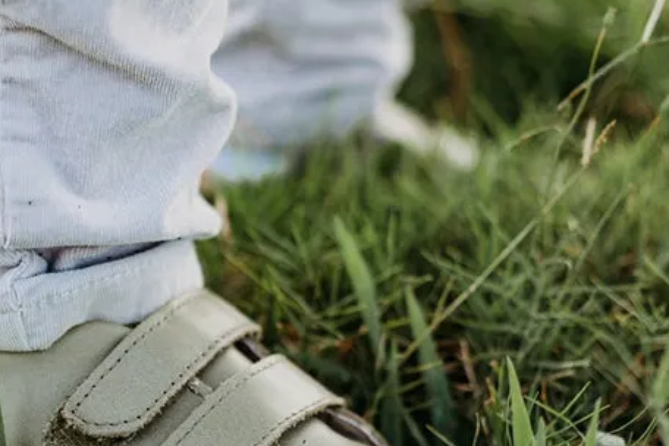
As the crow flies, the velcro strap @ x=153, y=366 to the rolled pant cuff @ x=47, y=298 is 3.3 centimeters.
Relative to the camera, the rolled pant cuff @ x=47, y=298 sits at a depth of 51.5 centimeters.
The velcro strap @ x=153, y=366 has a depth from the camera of 52.3 centimeters.
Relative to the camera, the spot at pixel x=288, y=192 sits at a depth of 64.6 centimeters.
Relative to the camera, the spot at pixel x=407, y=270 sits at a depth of 61.5 centimeters.
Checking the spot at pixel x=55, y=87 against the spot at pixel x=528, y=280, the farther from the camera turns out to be the spot at pixel x=528, y=280.
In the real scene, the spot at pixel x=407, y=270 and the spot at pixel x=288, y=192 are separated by 5.2 centimeters, point to point.
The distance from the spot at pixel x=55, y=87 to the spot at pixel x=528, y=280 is 17.2 centimeters.
